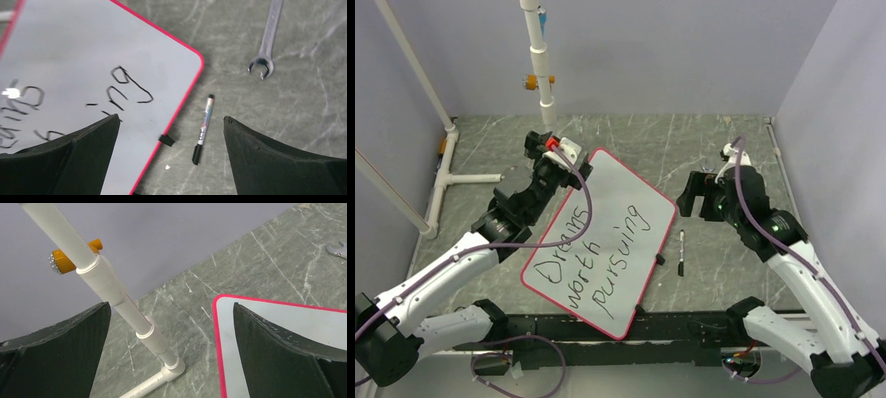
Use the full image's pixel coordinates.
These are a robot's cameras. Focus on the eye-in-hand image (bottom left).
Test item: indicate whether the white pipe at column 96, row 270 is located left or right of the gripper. left
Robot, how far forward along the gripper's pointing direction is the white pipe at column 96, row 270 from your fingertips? ~8.2 cm
